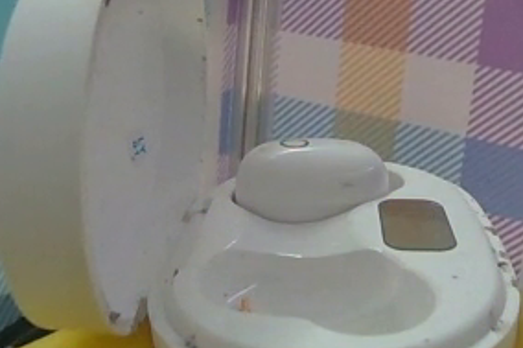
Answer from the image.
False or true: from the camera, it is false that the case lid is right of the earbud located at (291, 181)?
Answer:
True
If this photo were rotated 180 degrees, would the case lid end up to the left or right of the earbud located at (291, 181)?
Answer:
Right
